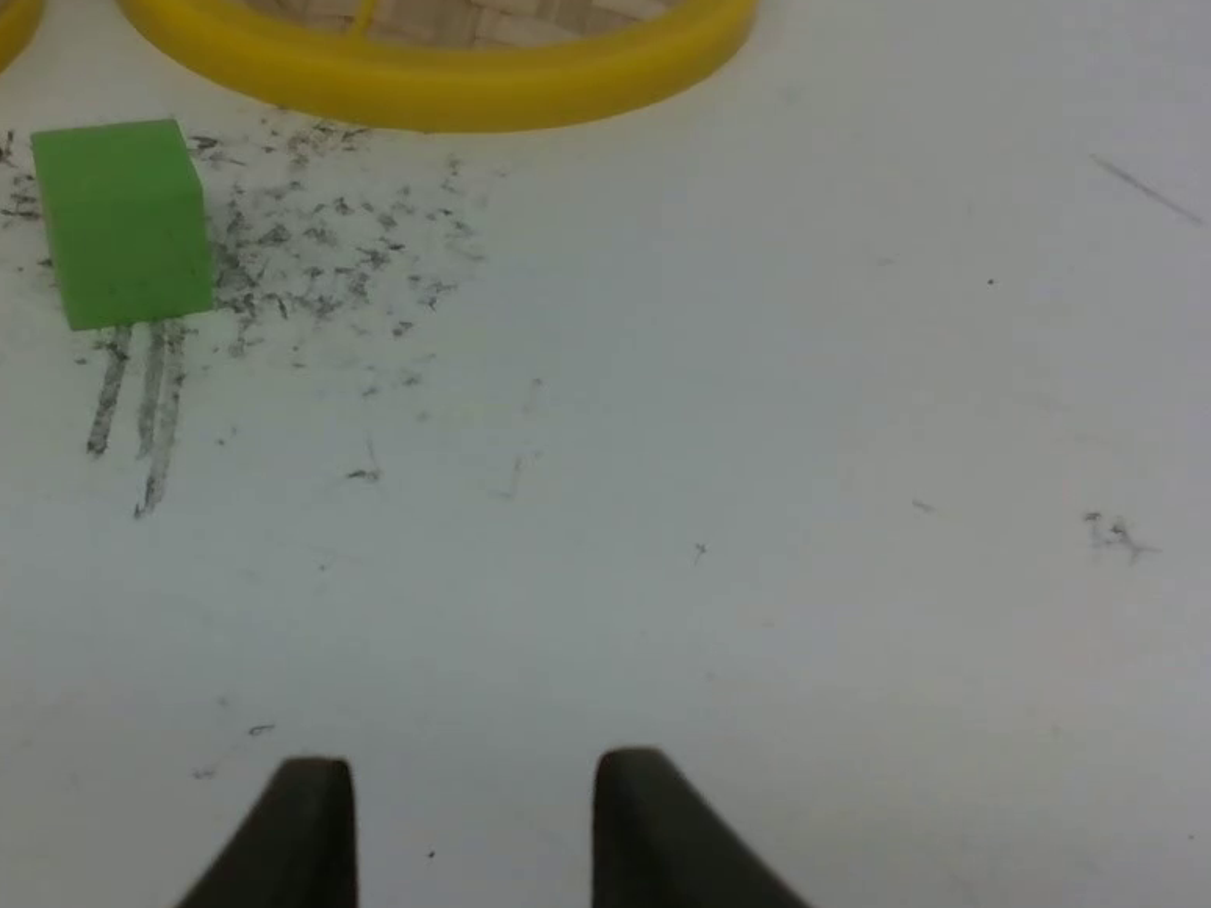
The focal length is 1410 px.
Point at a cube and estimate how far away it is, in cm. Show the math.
Location: (118, 179)
Opposite edges: (111, 125), (139, 322)
Span in pixels = sqrt((139 - 111)^2 + (322 - 125)^2) = 199 px
Physical span ≈ 4.7 cm
Depth = focal length * physical span / span in pixels = 1410 * 4.7 / 199 = 33.3 cm
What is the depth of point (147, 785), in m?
0.249
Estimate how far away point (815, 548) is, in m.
0.300
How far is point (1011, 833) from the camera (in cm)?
25.0
